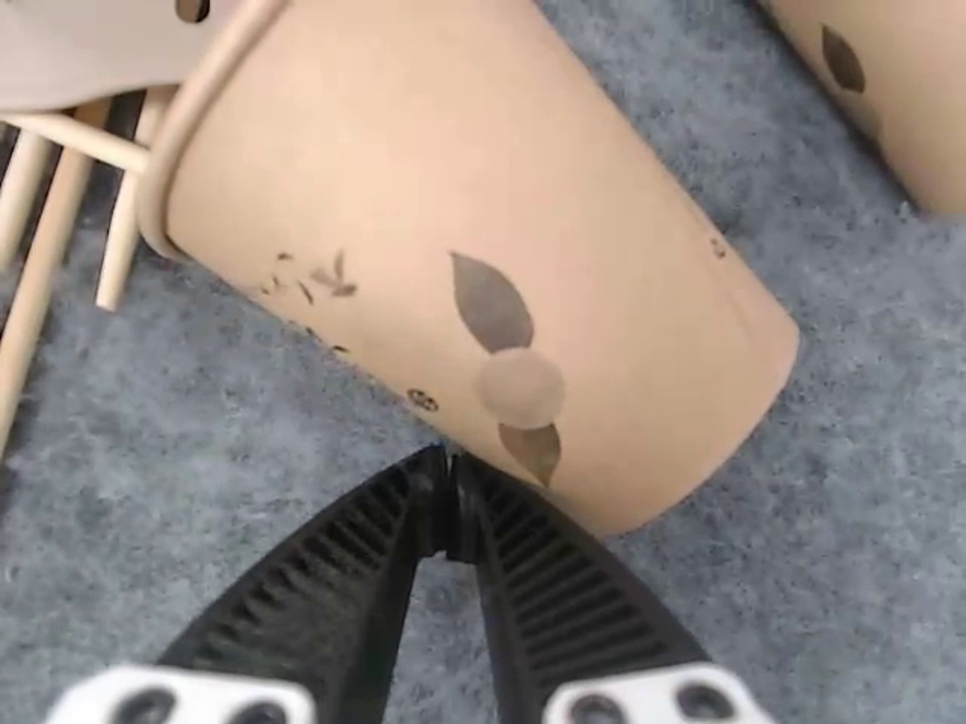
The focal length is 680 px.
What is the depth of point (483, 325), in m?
0.101
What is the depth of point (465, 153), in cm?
9.4
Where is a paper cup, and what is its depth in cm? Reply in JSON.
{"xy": [467, 242], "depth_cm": 9.6}
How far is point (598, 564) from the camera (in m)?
0.098
